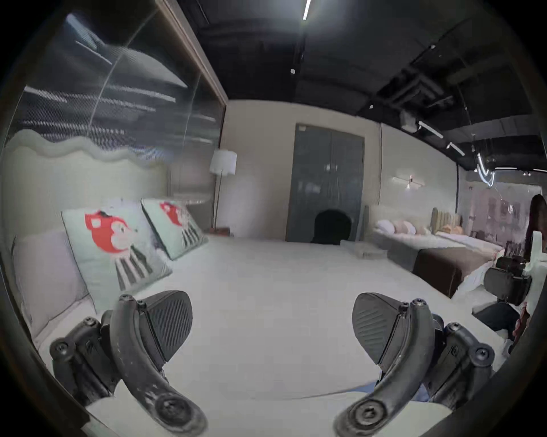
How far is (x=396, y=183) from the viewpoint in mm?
2826

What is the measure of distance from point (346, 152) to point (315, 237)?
1.911 meters

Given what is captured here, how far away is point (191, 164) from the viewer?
1.874m

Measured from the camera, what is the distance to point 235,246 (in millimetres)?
1133

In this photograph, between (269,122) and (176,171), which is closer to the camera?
(176,171)

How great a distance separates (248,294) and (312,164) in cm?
270.2

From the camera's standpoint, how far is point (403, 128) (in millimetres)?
2658

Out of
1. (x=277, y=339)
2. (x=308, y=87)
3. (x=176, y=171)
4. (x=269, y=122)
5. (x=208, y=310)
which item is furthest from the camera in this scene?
(x=269, y=122)

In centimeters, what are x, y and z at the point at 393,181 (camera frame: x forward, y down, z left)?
(282.2, -79.7, -257.6)

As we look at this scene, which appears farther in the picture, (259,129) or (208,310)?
(259,129)

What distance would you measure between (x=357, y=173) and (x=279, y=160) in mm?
1552

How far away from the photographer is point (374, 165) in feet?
9.198

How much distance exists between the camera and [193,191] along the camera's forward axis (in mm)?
2007

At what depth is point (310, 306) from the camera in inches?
20.84

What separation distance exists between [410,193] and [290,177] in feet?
9.316

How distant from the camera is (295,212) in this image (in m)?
2.930

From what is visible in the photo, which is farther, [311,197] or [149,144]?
[311,197]

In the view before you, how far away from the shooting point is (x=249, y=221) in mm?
2920

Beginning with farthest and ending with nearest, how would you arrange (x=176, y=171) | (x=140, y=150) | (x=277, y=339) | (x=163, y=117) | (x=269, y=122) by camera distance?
(x=269, y=122), (x=176, y=171), (x=163, y=117), (x=140, y=150), (x=277, y=339)

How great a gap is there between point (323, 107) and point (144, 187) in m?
3.231

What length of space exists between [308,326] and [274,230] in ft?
8.334

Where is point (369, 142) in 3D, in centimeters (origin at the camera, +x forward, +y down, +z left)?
(273.2, -157.3, -195.8)

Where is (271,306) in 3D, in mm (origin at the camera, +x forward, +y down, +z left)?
(518, 313, 8)
